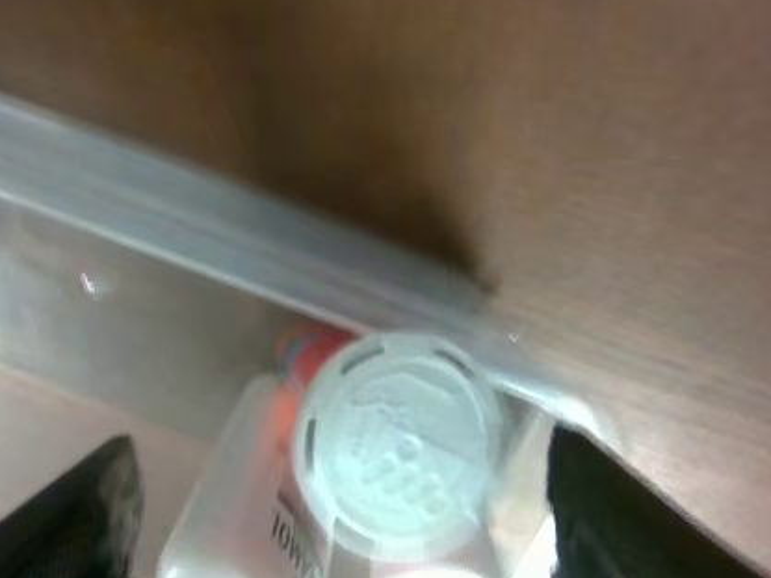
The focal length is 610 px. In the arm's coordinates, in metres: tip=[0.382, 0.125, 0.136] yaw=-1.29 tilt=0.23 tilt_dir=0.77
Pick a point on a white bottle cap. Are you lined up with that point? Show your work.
White bottle cap: pixel (396, 448)
Spot straight below the gripper: (338, 370)
Error right in the picture ≈ 0.013 m
Error up in the picture ≈ -0.016 m
Picture right, in the arm's axes = (cos(yaw), sin(yaw)) = (cos(-1.29), sin(-1.29)) = (0.277, -0.961)
Picture up, in the arm's axes = (-sin(yaw), cos(yaw)) = (0.961, 0.277)
Move = error right × picture right + error up × picture up = 0.013 × (0.277, -0.961) + (-0.016) × (0.961, 0.277) = (-0.012, -0.017) m
Goal = tip + move = (0.382, 0.125) + (-0.012, -0.017) = (0.370, 0.108) m
Length of the move = √((-0.012)² + (-0.017)²) = 0.021 m
Lined up (within 0.02 m)? 0.021 ≥ 0.02, so no
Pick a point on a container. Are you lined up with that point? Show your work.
Container: pixel (21, 294)
Spot straight below the gripper: (338, 370)
Error right in the picture ≈ -0.144 m
Error up in the picture ≈ -0.022 m (measured parallel to the ground, though from here the point appears above the landing spot)
Picture right, in the arm's axes = (cos(yaw), sin(yaw)) = (cos(-1.29), sin(-1.29)) = (0.277, -0.961)
Picture up, in the arm's axes = (-sin(yaw), cos(yaw)) = (0.961, 0.277)
Move = error right × picture right + error up × picture up = -0.144 × (0.277, -0.961) + (-0.022) × (0.961, 0.277) = (-0.061, 0.132) m
Goal = tip + move = (0.382, 0.125) + (-0.061, 0.132) = (0.321, 0.257) m
Length of the move = √((-0.061)² + 0.132²) = 0.145 m
Lined up (within 0.02 m)? 0.145 ≥ 0.02, so no
